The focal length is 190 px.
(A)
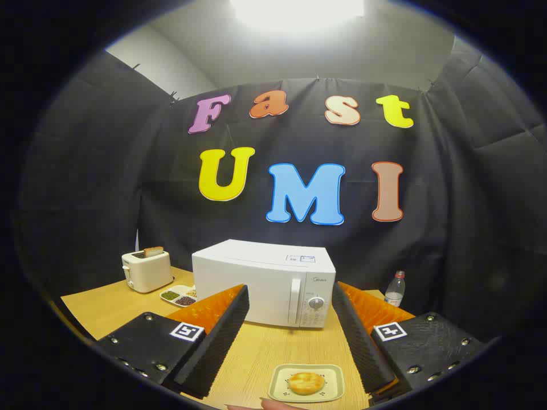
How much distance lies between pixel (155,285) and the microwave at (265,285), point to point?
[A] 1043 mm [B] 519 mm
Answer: [B]
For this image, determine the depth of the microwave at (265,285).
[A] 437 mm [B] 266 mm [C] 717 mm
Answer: [A]
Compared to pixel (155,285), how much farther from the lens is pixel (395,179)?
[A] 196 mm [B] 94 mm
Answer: [B]
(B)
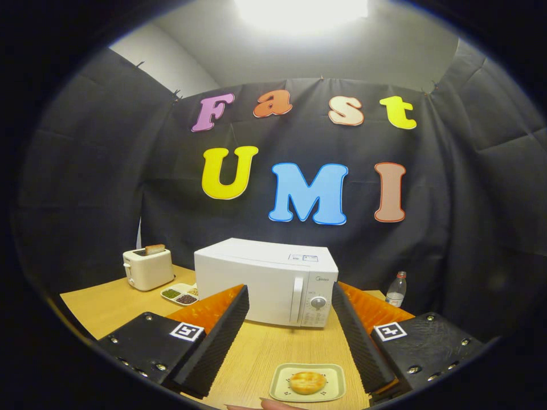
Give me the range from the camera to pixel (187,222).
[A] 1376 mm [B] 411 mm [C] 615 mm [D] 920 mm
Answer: [D]
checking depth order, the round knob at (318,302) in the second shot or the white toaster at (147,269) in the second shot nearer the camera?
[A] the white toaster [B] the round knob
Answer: [B]
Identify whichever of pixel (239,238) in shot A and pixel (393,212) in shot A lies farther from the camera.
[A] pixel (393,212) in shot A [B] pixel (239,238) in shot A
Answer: [B]
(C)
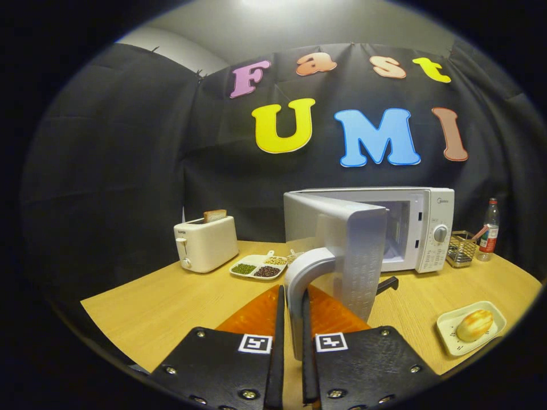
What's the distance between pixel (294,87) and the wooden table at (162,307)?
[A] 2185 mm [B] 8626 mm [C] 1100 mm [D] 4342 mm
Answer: [C]
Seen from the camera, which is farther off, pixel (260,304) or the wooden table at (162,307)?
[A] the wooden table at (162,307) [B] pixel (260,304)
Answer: [A]
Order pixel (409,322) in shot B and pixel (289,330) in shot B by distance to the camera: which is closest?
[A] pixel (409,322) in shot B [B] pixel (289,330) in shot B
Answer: [A]
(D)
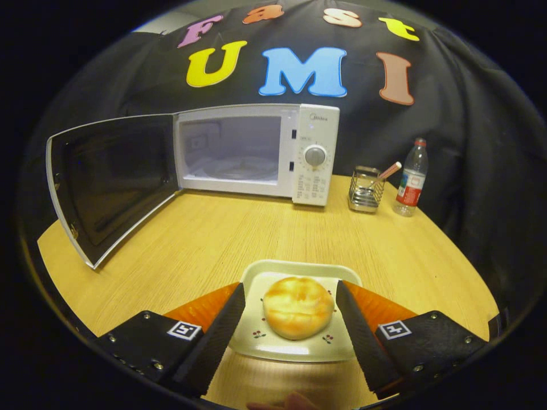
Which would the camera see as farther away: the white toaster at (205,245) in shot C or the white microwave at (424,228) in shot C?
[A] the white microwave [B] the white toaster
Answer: [B]
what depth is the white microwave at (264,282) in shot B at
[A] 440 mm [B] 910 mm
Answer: [A]
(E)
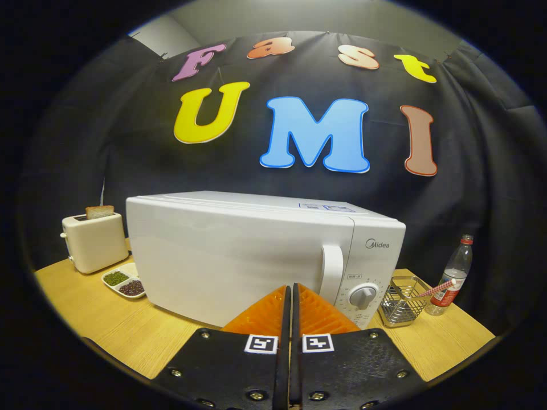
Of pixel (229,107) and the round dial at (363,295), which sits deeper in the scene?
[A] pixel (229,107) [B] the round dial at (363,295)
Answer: [A]
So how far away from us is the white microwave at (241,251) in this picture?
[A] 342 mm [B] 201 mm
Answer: [B]
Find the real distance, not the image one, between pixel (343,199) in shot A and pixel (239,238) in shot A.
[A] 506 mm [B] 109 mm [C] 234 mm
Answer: [A]
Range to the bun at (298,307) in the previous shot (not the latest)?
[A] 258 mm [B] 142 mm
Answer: [B]
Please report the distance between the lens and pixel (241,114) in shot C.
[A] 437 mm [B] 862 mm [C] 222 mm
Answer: [B]
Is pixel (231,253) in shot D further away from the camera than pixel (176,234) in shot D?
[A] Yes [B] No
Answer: [B]
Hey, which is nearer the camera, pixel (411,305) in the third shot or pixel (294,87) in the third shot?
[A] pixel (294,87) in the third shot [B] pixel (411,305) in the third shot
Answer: [B]
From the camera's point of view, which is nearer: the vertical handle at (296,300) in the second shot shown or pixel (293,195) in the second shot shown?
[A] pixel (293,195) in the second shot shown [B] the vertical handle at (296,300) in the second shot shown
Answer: [B]
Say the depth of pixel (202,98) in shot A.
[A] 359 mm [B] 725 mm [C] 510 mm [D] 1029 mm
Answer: [D]
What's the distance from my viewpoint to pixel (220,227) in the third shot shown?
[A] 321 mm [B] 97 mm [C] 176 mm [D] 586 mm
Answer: [D]
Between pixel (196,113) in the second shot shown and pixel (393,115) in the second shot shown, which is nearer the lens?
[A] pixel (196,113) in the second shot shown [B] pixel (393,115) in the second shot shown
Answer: [B]
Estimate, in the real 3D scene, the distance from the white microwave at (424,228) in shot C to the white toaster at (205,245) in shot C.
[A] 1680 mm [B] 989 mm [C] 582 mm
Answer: [C]
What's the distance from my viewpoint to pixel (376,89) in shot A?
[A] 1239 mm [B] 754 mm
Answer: [B]
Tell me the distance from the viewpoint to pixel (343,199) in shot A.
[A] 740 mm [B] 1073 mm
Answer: [A]
